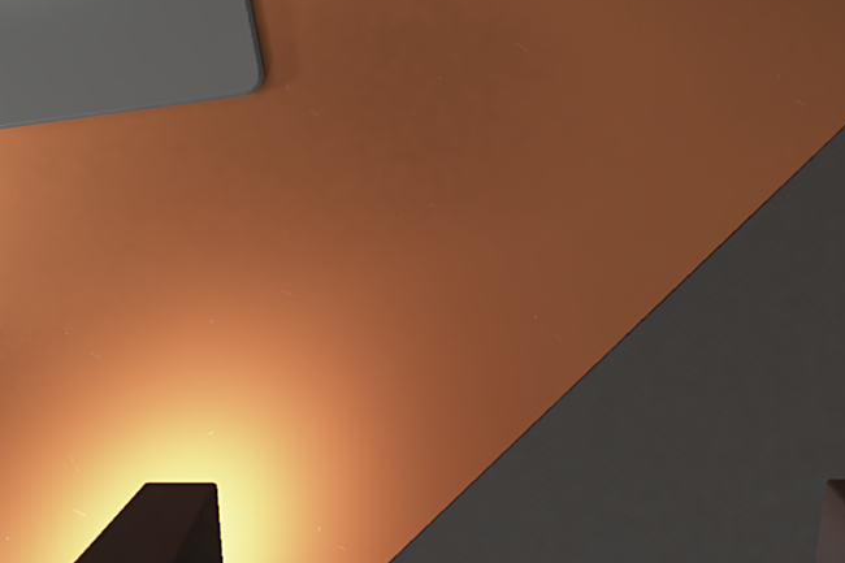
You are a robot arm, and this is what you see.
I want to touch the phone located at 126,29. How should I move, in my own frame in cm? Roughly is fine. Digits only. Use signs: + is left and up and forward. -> (15, 7, 26)
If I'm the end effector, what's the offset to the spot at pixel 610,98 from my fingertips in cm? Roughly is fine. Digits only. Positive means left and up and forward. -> (-7, 4, 28)
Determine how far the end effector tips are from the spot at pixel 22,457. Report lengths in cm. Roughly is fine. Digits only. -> 38
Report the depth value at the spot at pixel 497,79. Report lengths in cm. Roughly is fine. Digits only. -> 36
